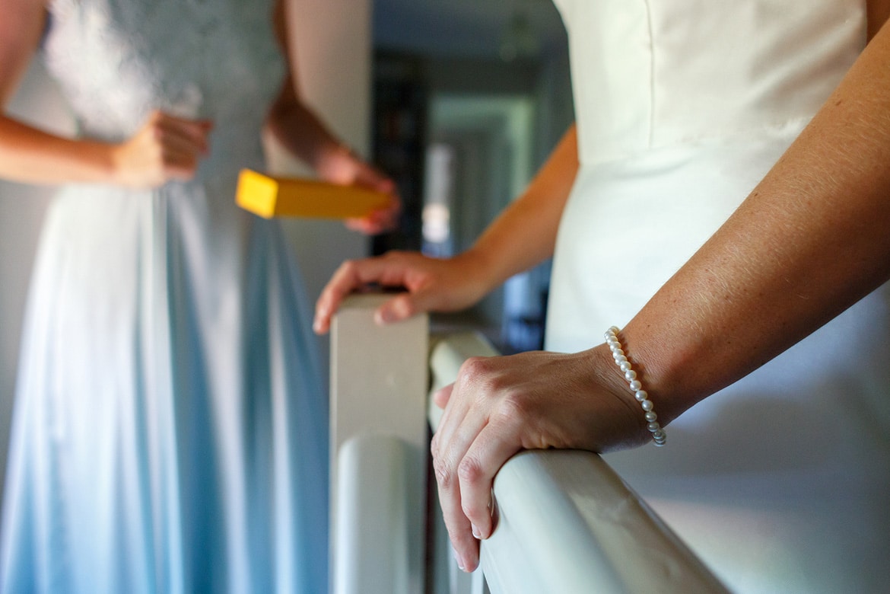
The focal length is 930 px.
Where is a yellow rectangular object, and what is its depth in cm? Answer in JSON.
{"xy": [304, 198], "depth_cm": 100.6}
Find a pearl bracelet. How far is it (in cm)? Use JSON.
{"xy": [635, 387], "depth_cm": 44.2}
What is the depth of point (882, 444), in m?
0.532
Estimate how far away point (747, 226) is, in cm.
42.7
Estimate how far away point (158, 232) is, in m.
1.342
